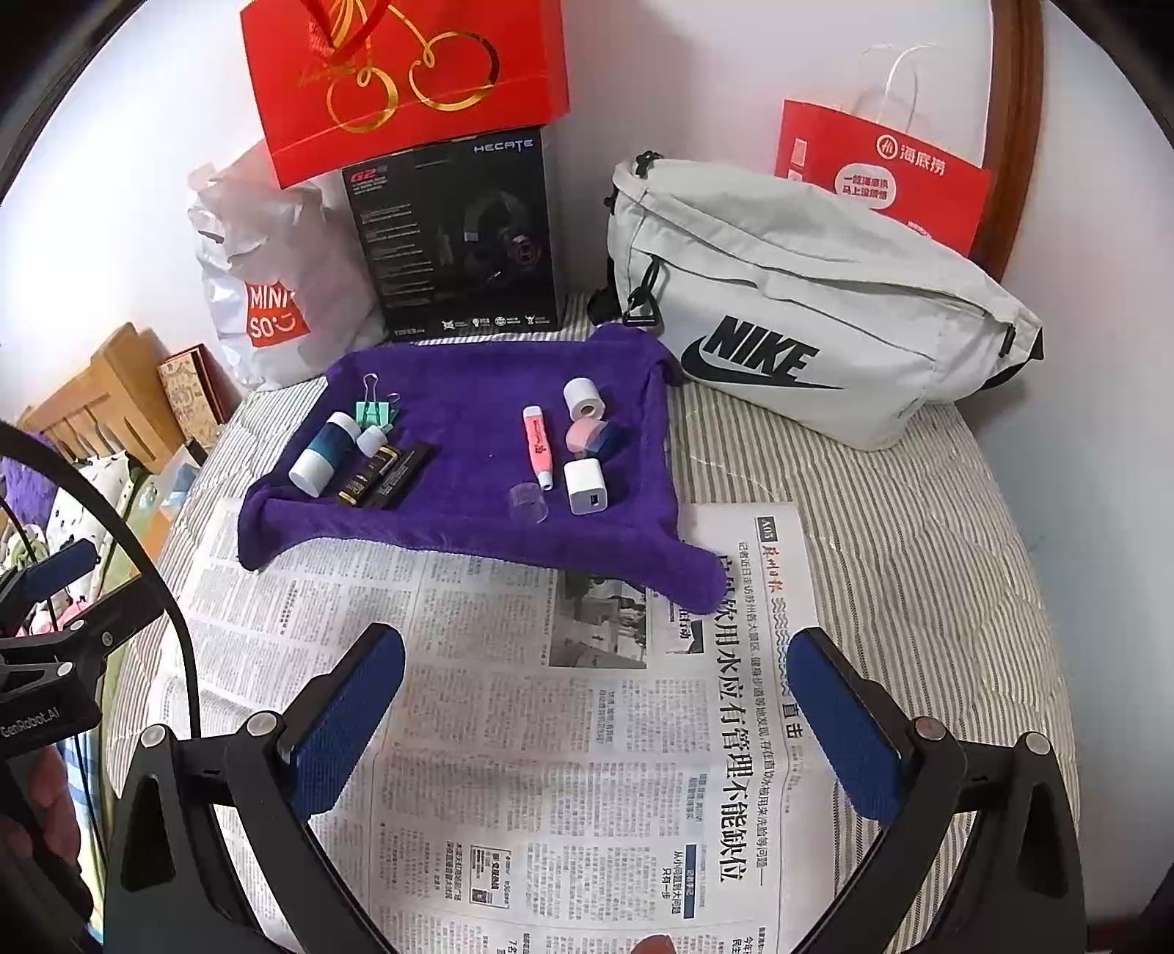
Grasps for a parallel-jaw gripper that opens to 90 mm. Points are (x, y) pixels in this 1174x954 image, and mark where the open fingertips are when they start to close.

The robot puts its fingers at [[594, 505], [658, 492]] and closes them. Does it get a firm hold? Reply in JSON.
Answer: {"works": false, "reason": "finger_hits_object"}

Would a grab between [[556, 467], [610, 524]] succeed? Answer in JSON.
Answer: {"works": true}

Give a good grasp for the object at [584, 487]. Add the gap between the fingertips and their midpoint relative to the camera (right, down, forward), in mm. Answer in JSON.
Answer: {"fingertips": [[553, 497], [617, 488]], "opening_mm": 47, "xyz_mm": [-8, -5, 329]}

